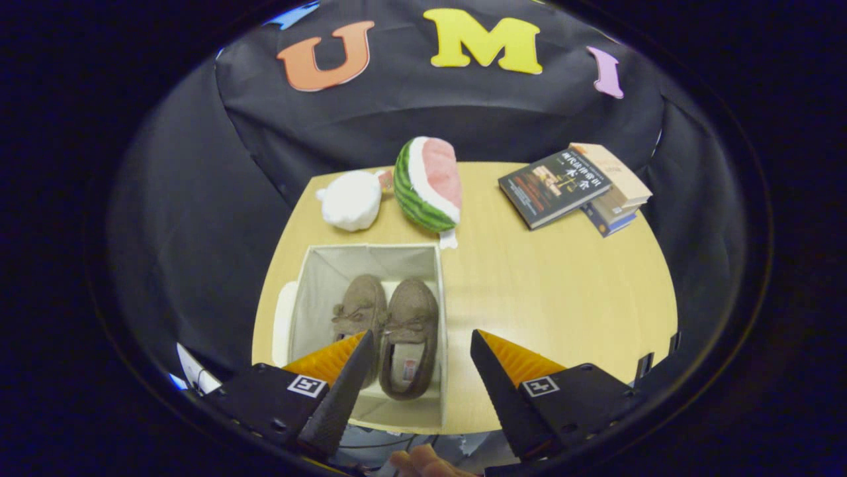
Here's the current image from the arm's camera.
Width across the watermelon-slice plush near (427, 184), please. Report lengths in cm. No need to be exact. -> 14 centimetres
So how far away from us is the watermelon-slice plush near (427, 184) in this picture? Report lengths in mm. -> Approximately 397 millimetres.
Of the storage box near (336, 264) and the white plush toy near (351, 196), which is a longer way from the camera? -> The white plush toy lies farther out.
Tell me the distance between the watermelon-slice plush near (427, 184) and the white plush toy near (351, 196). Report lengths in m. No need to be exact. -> Around 0.17 metres.
